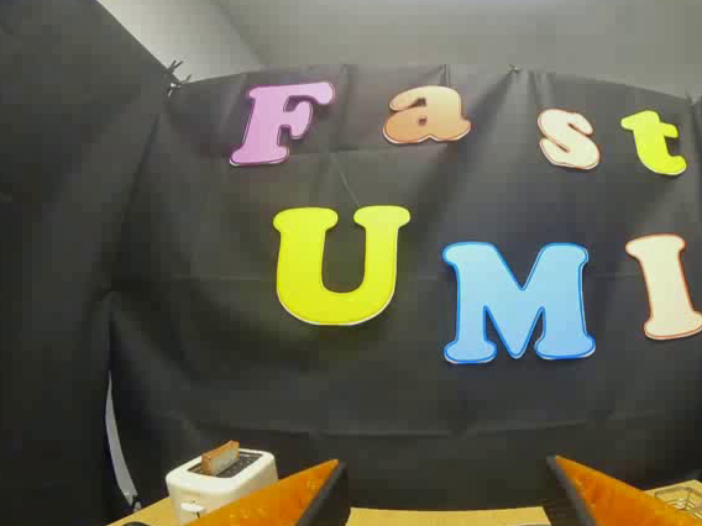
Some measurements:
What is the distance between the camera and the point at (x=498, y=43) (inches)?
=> Looks like 66.5 inches.
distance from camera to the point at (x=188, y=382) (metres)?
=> It's roughly 0.848 metres from the lens.
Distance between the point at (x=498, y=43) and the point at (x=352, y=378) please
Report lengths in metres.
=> Roughly 1.934 metres in a straight line.
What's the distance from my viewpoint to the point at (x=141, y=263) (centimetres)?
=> Close to 96.1 centimetres.
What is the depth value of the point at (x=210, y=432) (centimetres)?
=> Depth: 80.3 centimetres.
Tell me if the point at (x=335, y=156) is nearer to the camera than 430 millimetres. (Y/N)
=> N.
